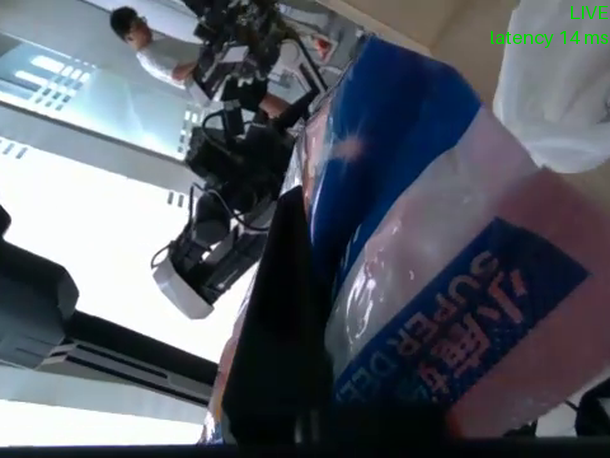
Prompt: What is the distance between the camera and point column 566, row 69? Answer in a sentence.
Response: Its depth is about 43.7cm.

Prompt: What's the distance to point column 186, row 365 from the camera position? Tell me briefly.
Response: 39.4cm, roughly.

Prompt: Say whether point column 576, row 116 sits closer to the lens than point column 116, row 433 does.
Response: Yes

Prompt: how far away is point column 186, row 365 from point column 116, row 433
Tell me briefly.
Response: About 194.1cm, straight-line.

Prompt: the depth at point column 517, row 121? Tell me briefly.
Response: Maybe 42.4cm.

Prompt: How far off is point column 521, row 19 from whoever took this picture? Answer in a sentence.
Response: It's 41.2cm away.

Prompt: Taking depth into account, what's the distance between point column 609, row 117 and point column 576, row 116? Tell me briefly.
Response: About 2.8cm apart.

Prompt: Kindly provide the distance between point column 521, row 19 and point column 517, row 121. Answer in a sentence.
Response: I'd say 9.5cm.

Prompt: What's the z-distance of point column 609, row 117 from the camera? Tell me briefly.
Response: Maybe 44.4cm.

